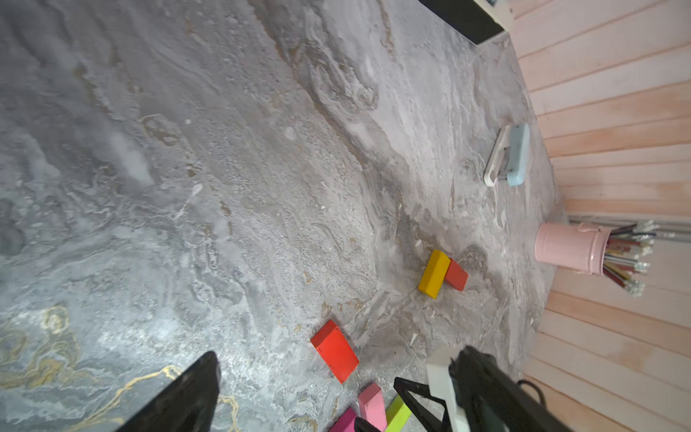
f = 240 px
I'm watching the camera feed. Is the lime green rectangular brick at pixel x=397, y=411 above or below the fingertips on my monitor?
Below
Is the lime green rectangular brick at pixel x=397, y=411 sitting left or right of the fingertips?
Right
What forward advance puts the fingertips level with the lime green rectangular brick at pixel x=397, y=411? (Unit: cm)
Around 11.7 centimeters
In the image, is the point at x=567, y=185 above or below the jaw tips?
Above
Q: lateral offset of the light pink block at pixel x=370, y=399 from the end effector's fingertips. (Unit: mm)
Right by 38 millimeters
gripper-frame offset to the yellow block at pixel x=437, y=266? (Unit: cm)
Right by 13.6 centimeters / down by 11.5 centimeters / forward by 21.0 centimeters
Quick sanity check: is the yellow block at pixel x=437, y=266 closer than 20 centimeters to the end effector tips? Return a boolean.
False
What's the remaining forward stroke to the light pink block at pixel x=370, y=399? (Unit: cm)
Around 10.5 centimeters
